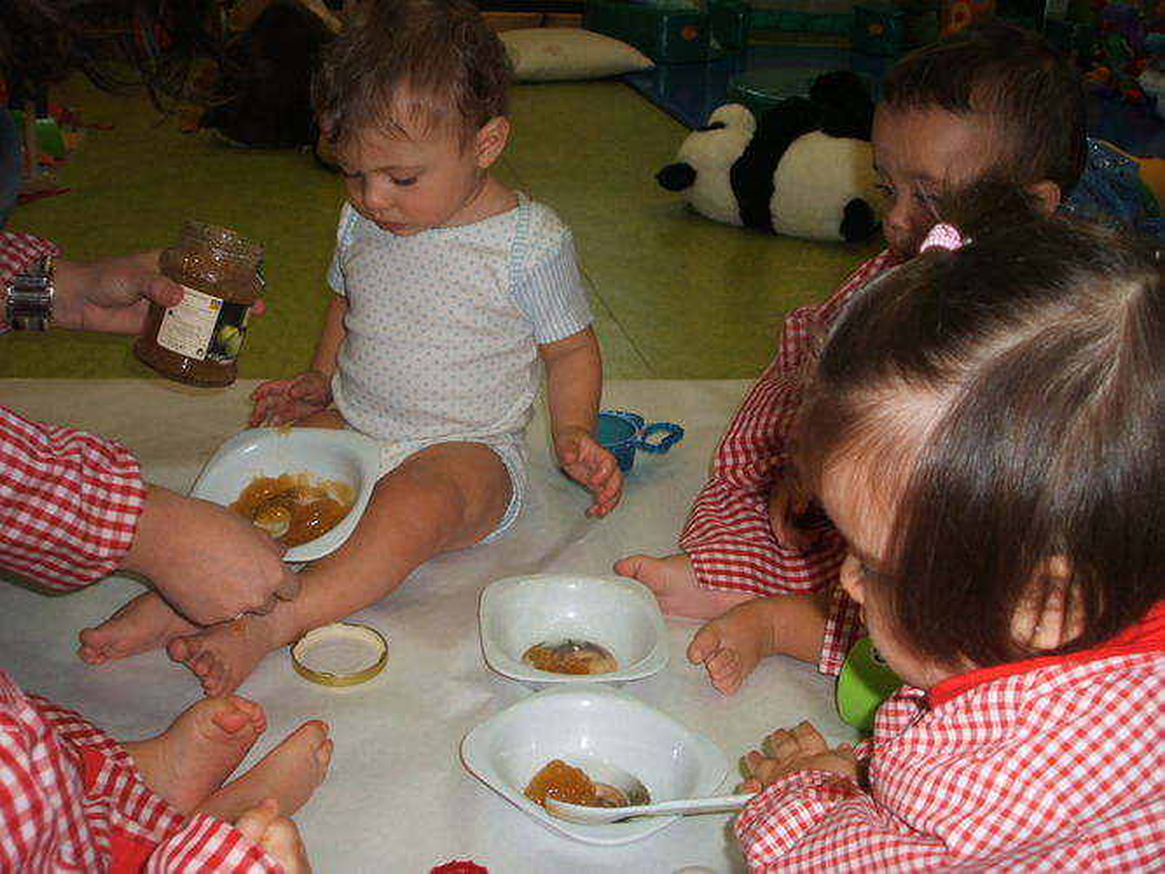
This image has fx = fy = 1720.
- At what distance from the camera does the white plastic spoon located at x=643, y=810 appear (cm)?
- I'd estimate 103.9 centimeters.
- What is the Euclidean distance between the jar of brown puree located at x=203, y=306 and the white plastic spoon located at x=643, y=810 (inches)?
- Estimated: 18.7 inches.
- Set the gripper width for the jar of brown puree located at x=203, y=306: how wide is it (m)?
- About 0.069 meters across.
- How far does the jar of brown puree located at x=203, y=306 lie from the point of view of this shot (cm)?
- Roughly 121.6 centimeters.
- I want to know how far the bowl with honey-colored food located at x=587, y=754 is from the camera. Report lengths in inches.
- The depth is 44.8 inches.
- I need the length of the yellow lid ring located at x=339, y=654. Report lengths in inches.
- 2.7 inches or so.
